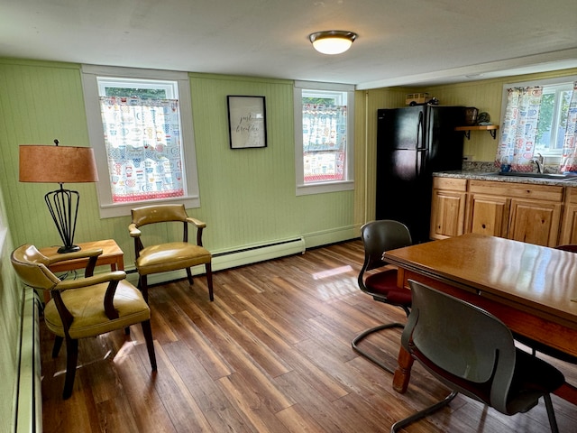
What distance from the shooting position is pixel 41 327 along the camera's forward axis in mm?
2816

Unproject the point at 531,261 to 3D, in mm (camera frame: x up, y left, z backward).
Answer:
(-229, -1249, -1861)

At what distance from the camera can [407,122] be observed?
4.51 metres

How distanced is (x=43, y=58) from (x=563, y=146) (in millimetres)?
5002

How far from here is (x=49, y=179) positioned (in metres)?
2.42

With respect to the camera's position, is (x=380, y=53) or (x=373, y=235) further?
(x=380, y=53)

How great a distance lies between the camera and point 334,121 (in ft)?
15.3

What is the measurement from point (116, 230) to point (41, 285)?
1590mm

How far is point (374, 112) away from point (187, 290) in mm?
3340

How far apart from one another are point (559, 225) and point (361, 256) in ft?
6.57

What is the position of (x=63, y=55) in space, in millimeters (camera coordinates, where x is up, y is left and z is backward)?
(1234, 1725, -2775)

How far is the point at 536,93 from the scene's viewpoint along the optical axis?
3.99m

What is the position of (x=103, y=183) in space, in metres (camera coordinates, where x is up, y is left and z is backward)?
(0.30, 1.69, -3.31)

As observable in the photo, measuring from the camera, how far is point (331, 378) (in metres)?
2.18

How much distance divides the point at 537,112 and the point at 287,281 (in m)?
3.34

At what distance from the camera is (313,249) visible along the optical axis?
4734mm

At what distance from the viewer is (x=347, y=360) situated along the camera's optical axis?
7.72ft

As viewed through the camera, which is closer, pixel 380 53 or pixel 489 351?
pixel 489 351

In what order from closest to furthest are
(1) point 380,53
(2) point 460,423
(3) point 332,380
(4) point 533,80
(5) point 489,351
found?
(5) point 489,351 → (2) point 460,423 → (3) point 332,380 → (1) point 380,53 → (4) point 533,80

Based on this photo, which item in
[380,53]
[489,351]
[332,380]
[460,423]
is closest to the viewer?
[489,351]

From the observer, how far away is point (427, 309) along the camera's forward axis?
1481 millimetres

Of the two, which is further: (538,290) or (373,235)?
(373,235)

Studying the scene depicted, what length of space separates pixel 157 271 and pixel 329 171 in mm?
2651
